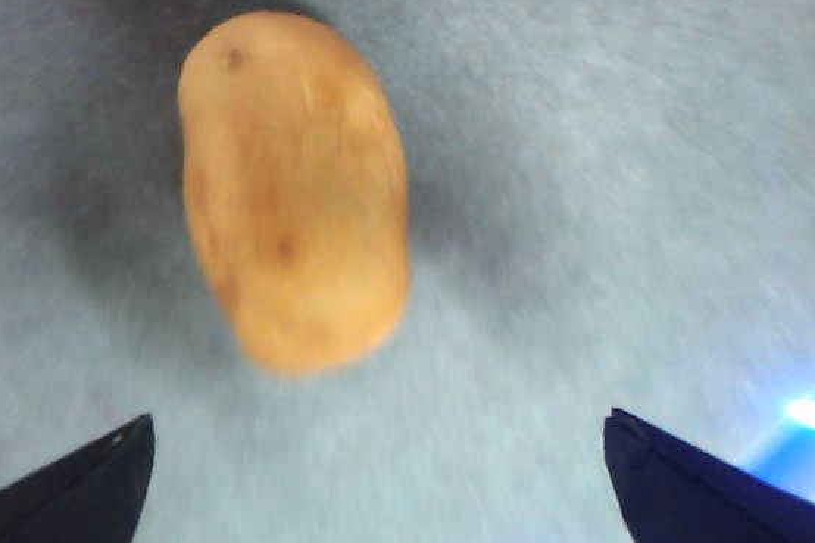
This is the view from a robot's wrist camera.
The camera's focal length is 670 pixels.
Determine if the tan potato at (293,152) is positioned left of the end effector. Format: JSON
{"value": true}
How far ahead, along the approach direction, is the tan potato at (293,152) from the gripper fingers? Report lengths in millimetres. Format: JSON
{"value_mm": 47}
